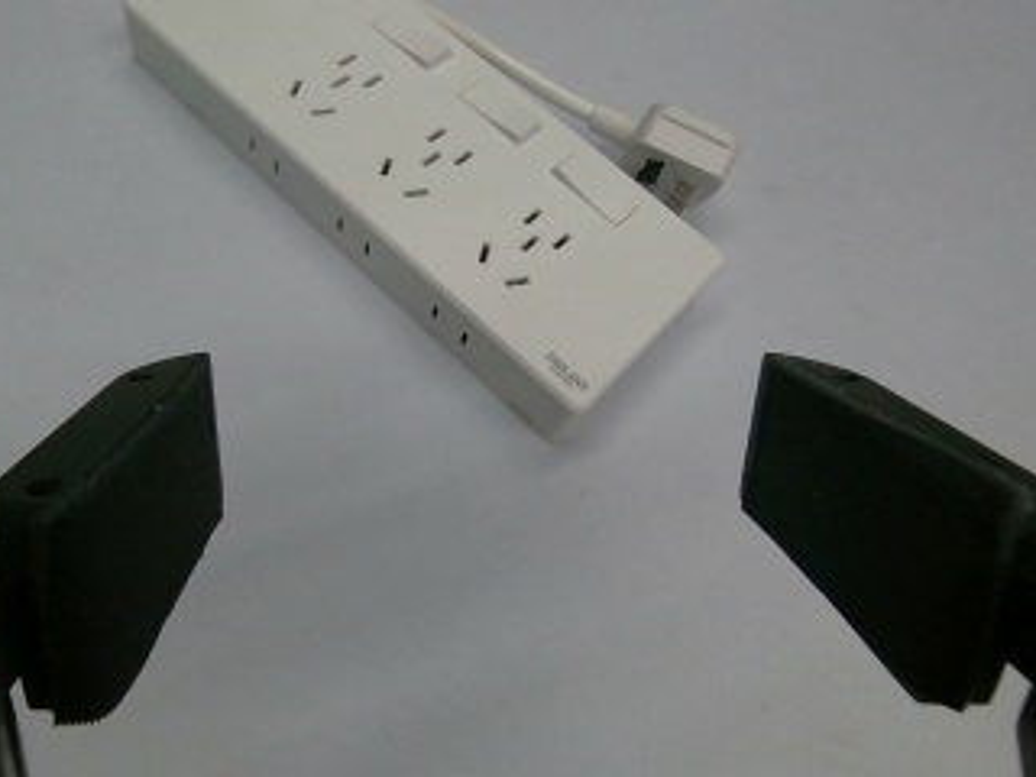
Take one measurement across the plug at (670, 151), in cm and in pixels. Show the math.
Real size ≈ 3.6 cm
Endpoints: (635, 129), (720, 182)
Size in the image = sqrt((720 - 635)^2 + (182 - 129)^2) = 100 px
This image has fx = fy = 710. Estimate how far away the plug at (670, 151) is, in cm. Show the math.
Depth = focal length * real size / size in the image = 710 * 3.6 / 100 = 25.6 cm
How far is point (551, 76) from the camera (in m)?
0.300
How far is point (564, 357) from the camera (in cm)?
21.1
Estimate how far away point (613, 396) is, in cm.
23.7
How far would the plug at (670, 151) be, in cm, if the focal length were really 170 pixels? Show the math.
Depth = focal length * real size / size in the image = 170 * 3.6 / 100 = 6.1 cm
